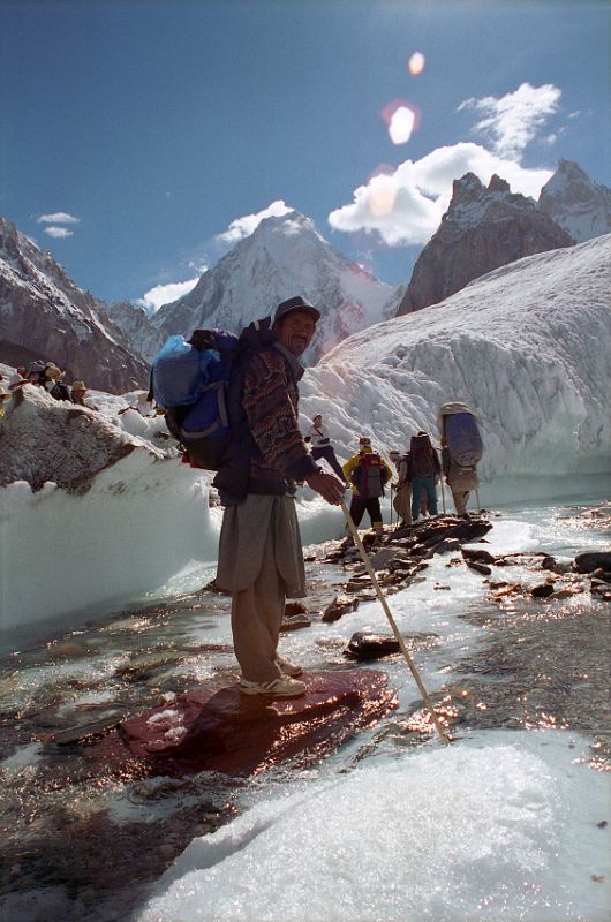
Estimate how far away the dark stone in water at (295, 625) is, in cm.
454.7
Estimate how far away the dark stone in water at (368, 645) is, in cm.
349.0
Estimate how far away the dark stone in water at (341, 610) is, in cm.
482.8
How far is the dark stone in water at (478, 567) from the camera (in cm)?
589.5
